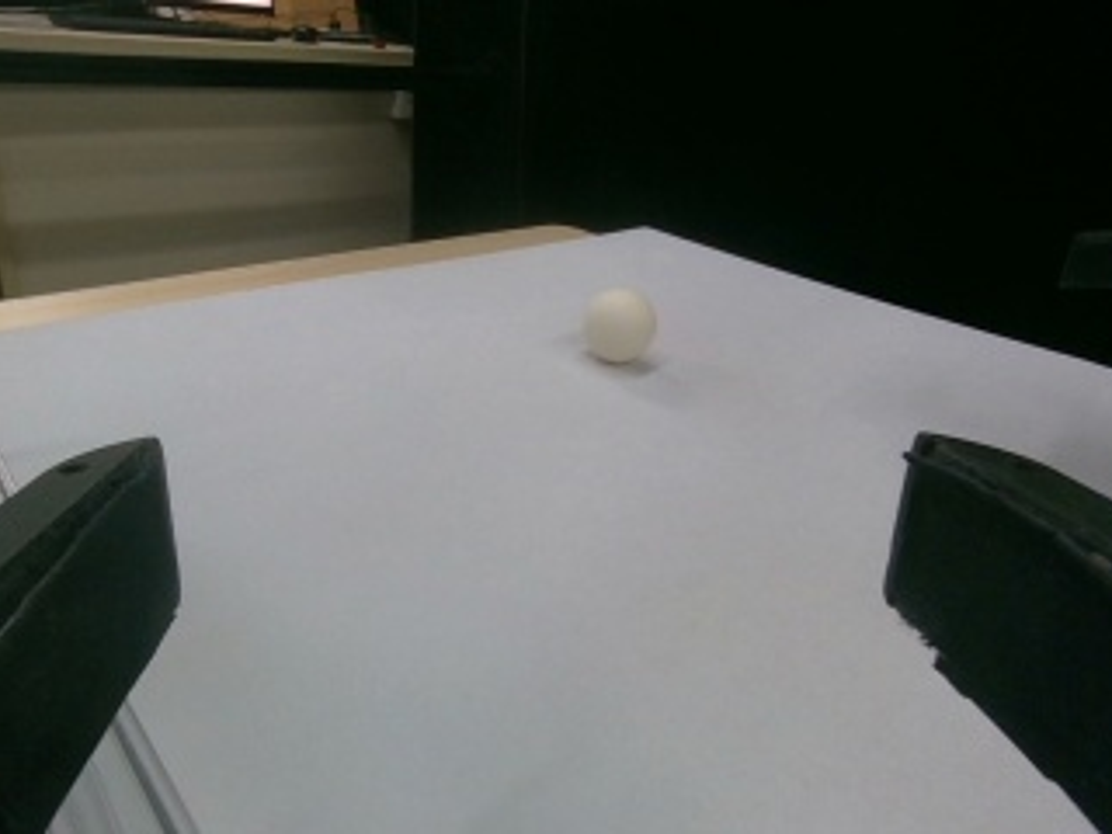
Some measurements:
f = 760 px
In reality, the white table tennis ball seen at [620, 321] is 36 mm wide.
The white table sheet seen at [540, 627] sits 231 mm from the camera.
